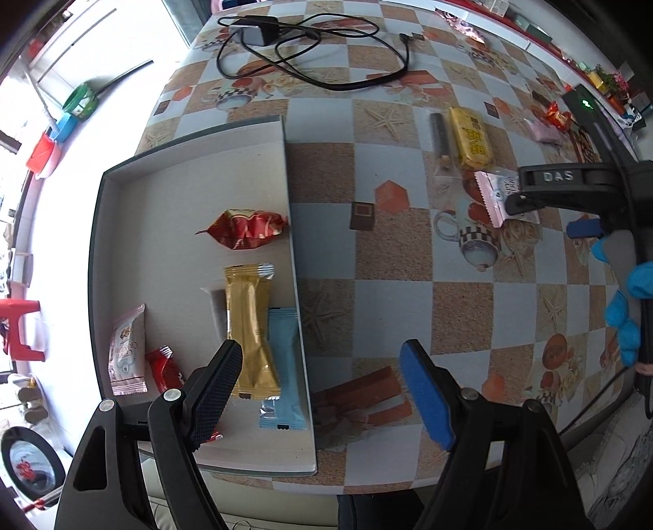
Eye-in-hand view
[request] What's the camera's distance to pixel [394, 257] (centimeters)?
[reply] Approximately 20.9 centimeters
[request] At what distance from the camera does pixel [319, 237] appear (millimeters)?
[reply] Approximately 212 millimeters
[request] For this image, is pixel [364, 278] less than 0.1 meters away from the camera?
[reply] No
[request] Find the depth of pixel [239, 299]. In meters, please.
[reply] Approximately 0.179 meters
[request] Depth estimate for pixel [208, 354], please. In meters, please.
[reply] Approximately 0.199 meters
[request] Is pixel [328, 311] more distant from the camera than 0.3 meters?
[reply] No
